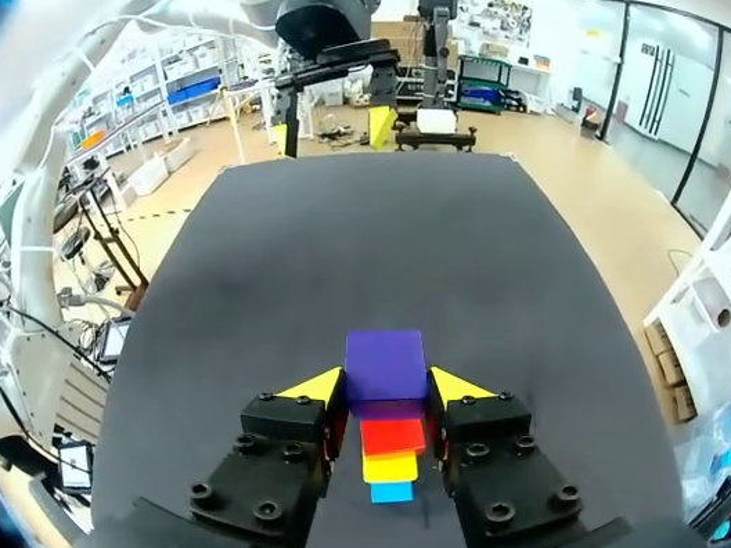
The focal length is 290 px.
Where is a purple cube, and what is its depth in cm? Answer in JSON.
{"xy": [385, 368], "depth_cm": 9.8}
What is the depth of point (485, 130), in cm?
283.0
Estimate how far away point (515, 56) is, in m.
3.301
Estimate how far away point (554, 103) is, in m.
3.790
